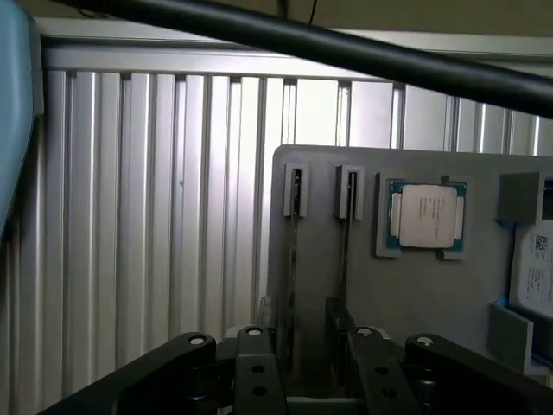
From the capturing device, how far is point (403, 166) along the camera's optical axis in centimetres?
24.0

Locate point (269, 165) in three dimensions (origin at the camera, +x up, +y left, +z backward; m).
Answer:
(0.033, 0.005, -0.247)

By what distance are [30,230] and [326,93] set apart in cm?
24.0

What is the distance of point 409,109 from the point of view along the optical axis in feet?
0.805

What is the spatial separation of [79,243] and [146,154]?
0.083 metres

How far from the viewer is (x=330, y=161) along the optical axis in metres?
0.240

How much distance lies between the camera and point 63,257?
9.85 inches

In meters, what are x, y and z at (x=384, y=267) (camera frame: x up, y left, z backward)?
(-0.040, -0.077, -0.243)

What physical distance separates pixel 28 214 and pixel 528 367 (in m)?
0.354

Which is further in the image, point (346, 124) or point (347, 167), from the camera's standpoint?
point (346, 124)

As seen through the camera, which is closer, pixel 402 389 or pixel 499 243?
pixel 402 389

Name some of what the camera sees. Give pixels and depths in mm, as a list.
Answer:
- holder [433, 312]: 244 mm
- ram [293, 260]: 240 mm

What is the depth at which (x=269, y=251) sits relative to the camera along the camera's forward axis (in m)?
0.244

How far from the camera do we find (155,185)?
0.248 meters

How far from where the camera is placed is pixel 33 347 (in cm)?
25.4

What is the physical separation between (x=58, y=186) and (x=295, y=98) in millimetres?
186

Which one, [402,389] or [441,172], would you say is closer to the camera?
[402,389]

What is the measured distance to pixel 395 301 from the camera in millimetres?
244
